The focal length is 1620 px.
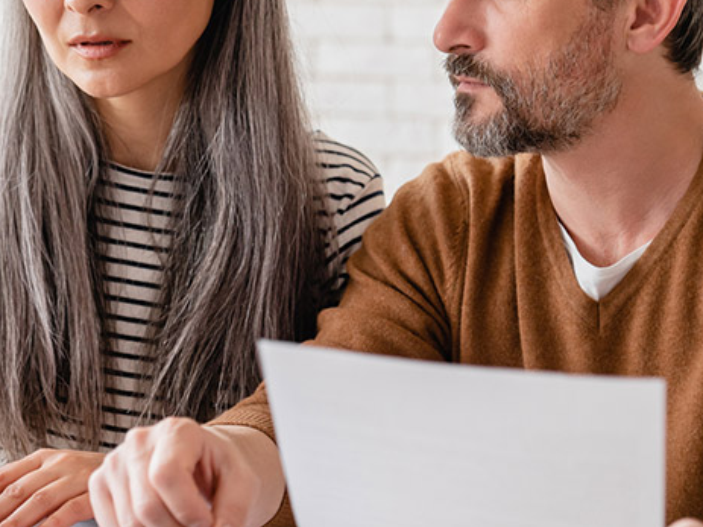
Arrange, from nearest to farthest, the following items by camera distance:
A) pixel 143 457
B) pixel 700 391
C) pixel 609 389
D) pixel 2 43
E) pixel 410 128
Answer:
pixel 609 389 < pixel 143 457 < pixel 700 391 < pixel 2 43 < pixel 410 128

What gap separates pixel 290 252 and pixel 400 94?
4.55 feet

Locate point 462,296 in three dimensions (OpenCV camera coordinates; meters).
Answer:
(0.11, 0.03, 1.68)

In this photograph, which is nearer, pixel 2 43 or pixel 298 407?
pixel 298 407

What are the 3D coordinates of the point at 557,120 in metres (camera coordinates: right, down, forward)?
(0.20, -0.14, 1.56)

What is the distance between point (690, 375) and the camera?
1.57 metres

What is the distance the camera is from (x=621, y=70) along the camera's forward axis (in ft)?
5.31

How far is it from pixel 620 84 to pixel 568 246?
0.55 feet

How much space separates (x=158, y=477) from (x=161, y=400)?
61 cm

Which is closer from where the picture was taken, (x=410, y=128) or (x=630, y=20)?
(x=630, y=20)

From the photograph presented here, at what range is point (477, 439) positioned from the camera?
957mm

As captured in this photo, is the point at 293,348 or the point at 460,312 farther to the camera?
the point at 460,312

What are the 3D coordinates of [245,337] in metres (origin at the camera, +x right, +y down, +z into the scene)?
(-0.12, 0.08, 1.78)

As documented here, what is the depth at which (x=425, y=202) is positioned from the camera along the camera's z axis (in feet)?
5.64

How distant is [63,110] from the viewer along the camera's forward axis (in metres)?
1.82

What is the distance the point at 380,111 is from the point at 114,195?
136 cm

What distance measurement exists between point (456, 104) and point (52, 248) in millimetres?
493

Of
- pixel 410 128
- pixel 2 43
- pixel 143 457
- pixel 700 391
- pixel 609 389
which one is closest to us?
pixel 609 389

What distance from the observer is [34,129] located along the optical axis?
5.92 ft

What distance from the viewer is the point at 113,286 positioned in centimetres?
184

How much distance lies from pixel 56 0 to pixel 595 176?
593mm

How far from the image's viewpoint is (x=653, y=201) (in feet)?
5.32

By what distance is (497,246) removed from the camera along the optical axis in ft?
5.54
